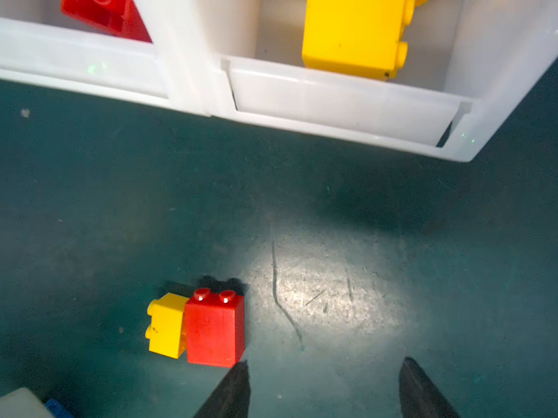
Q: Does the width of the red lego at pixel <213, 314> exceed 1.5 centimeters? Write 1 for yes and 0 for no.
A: 1
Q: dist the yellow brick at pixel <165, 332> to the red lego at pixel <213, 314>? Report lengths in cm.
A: 3.4 centimeters
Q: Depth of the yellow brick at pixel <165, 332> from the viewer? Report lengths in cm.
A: 16.7 centimeters
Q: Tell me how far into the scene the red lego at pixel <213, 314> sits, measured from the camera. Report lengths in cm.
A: 16.3 centimeters
